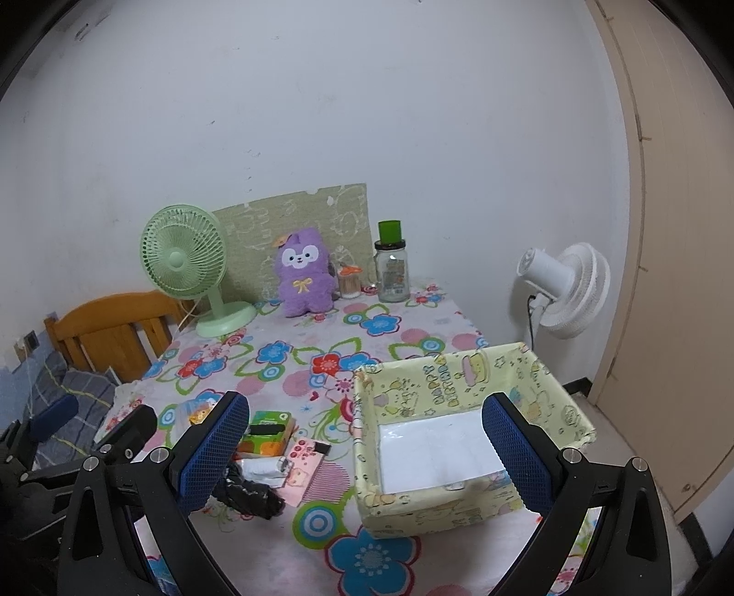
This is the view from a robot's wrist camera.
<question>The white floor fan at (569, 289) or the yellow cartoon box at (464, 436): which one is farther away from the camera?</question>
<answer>The white floor fan.</answer>
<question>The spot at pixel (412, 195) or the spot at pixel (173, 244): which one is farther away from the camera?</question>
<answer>The spot at pixel (412, 195).</answer>
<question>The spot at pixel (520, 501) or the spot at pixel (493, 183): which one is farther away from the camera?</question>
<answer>The spot at pixel (493, 183).</answer>
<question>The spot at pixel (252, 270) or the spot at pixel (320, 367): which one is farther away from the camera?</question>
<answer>The spot at pixel (252, 270).</answer>
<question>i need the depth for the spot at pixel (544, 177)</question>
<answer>68.6 cm.</answer>
